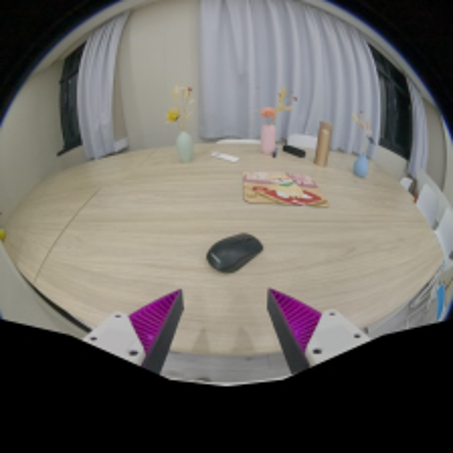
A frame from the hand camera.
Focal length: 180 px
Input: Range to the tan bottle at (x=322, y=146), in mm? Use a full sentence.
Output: From the viewpoint of this photo, the tan bottle at (x=322, y=146) is 643 mm away.
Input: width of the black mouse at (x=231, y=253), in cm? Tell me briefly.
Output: For the black mouse at (x=231, y=253), the width is 5.4 cm.
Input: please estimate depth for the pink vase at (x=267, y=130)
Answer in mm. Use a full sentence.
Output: The estimated depth of the pink vase at (x=267, y=130) from the camera is 693 mm.
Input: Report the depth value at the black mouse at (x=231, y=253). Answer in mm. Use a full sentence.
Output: The black mouse at (x=231, y=253) lies at roughly 301 mm from the camera.
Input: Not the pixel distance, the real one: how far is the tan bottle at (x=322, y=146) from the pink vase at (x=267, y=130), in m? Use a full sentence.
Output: Taking depth into account, the tan bottle at (x=322, y=146) and the pink vase at (x=267, y=130) are 0.257 m apart.
